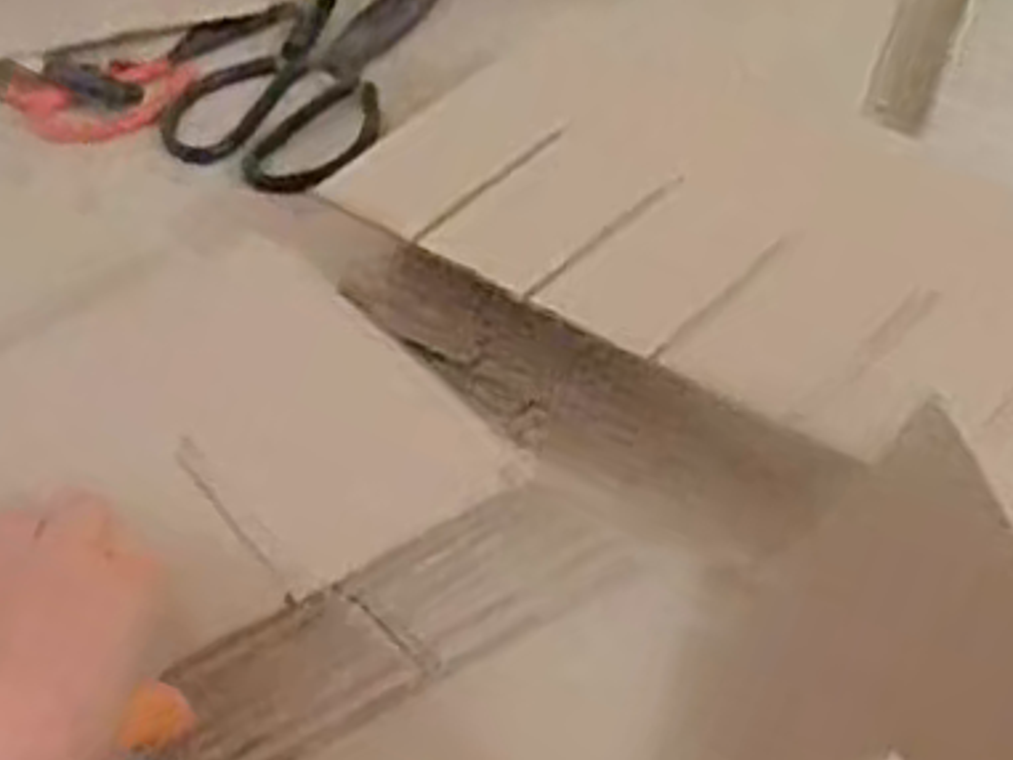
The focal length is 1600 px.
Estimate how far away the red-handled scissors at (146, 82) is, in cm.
79.7
